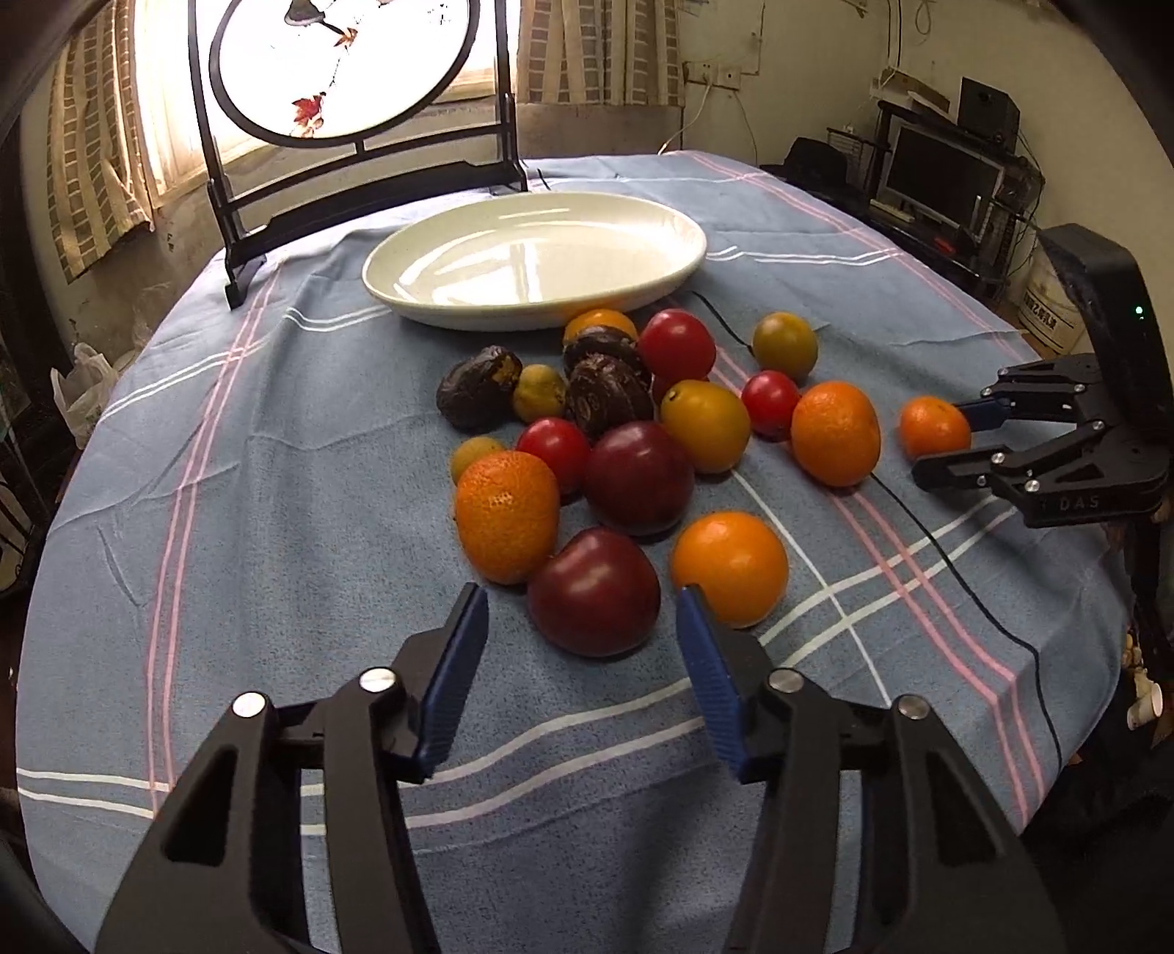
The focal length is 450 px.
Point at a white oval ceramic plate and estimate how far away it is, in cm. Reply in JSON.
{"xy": [534, 257], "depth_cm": 32.7}
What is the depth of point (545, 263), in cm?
31.9
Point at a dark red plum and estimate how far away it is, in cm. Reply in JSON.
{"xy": [593, 591], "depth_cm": 12.0}
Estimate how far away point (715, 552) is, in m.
0.13
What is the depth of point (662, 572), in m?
0.16
